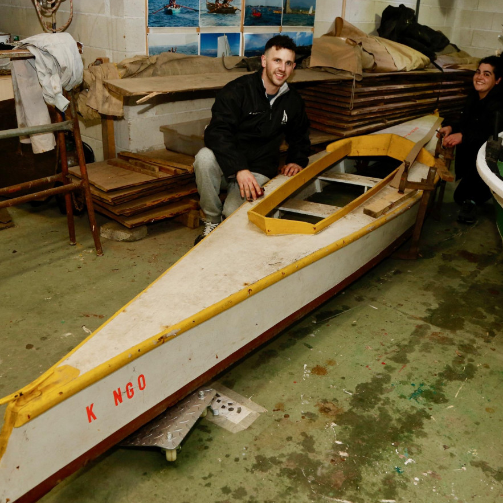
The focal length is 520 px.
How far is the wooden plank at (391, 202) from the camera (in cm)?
355.3
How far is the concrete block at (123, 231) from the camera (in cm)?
391.4
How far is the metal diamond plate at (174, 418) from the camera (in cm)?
217.0
